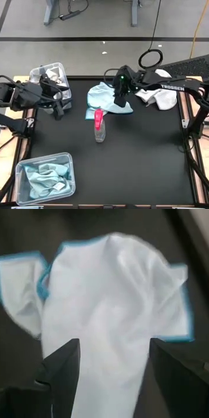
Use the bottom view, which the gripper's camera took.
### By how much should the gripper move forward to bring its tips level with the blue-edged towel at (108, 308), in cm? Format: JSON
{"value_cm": 10.9}

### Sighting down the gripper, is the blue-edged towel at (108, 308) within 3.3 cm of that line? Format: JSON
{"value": true}

